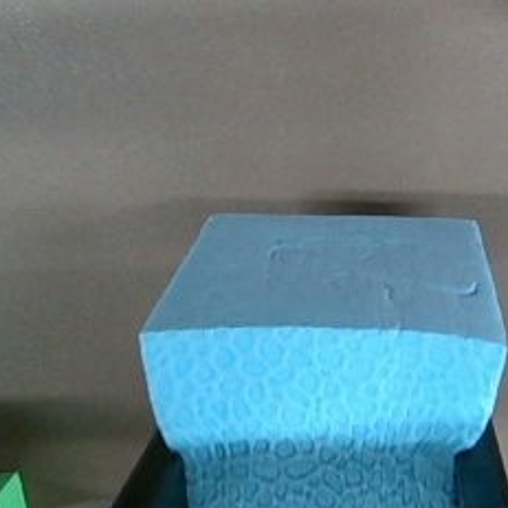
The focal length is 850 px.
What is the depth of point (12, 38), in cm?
21.8
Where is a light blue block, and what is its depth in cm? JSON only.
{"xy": [324, 355], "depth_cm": 13.6}
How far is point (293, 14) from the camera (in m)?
0.214
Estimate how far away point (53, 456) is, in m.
0.237
